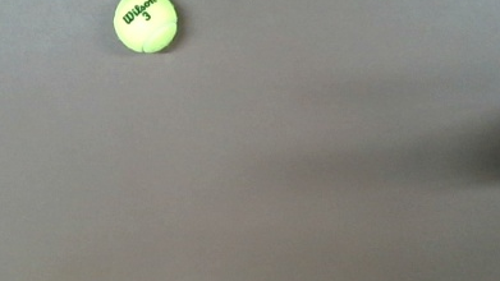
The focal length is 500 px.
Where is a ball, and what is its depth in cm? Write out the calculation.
Pixel: (145, 21)
Edge pixels: (114, 21), (177, 21)
Size in pixels = 177 - 114 = 63 px
Physical size ~ 6.7 cm
Distance from the camera = focal length * physical size / size in pixels = 500 * 6.7 / 63 = 53.2 cm
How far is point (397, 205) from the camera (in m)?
0.619
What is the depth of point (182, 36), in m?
0.583
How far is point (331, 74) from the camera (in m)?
0.590
